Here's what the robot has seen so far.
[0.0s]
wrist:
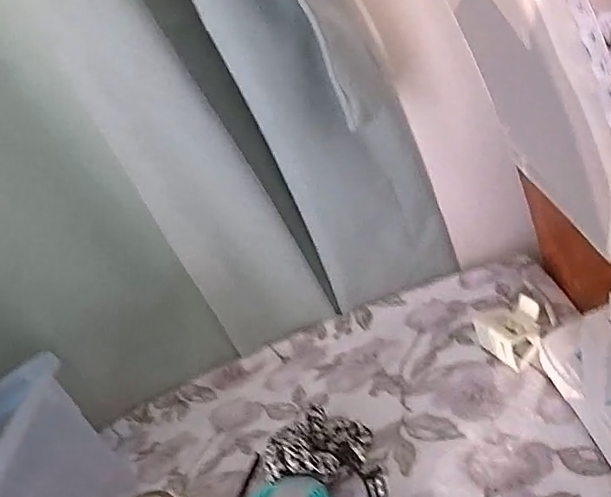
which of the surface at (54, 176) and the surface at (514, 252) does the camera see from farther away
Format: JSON {"result": "surface at (514, 252)"}
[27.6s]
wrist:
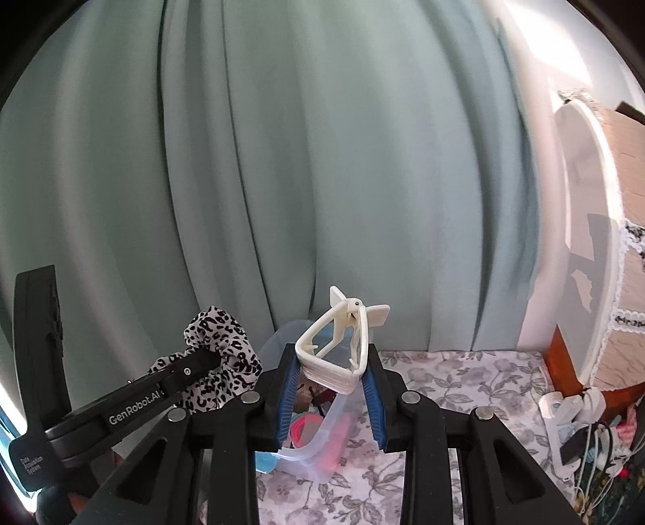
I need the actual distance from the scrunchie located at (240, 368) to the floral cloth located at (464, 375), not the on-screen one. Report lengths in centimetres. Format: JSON {"result_cm": 48.9}
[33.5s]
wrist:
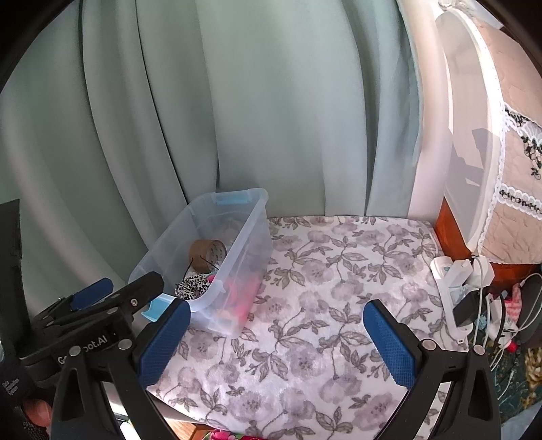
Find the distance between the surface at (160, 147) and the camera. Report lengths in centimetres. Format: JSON {"result_cm": 40.5}
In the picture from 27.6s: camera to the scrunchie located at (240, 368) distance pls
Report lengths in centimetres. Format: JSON {"result_cm": 19.5}
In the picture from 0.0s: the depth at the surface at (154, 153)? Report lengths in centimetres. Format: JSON {"result_cm": 42.8}
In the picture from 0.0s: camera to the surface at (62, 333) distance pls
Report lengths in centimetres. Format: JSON {"result_cm": 49.8}
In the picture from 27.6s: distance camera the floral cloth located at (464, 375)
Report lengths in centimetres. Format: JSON {"result_cm": 46.9}
